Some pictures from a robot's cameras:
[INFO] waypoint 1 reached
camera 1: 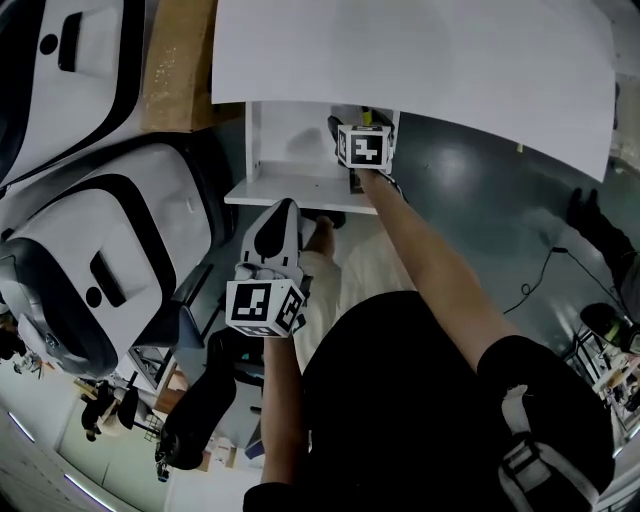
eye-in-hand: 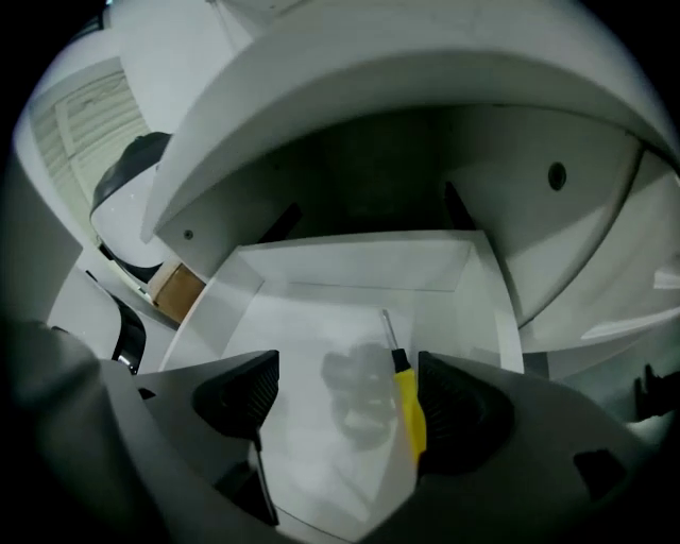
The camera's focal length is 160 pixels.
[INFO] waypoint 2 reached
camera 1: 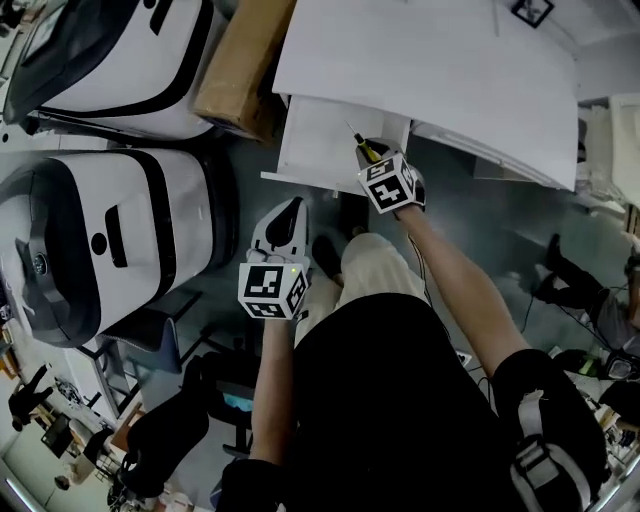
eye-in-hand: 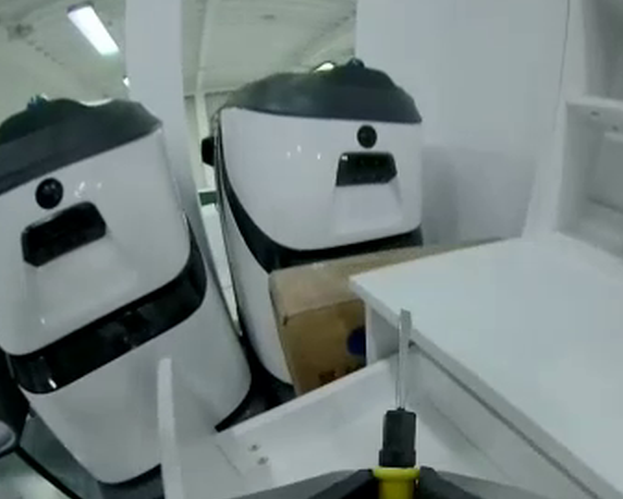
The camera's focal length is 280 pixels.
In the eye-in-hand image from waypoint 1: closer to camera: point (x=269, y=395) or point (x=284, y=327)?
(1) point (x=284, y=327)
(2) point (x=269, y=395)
2
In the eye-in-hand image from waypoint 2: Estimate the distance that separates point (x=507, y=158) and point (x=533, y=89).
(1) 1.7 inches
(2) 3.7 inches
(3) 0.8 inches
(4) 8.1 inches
4
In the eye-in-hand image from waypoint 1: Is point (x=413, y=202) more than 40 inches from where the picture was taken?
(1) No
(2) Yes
1
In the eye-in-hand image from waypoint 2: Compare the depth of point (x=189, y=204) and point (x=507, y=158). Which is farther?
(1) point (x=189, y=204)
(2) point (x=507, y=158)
1
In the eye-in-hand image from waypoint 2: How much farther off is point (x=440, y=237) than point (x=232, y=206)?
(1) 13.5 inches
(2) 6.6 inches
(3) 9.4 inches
2
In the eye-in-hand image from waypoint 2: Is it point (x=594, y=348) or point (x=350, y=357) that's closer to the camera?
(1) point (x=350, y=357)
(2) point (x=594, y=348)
2
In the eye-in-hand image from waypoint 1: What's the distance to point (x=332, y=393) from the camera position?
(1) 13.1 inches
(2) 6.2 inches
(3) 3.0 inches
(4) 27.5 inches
2
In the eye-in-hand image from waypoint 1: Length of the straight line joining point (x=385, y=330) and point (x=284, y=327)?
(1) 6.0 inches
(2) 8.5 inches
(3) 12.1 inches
1
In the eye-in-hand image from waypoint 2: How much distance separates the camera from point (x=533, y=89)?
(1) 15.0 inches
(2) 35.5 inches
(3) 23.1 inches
3
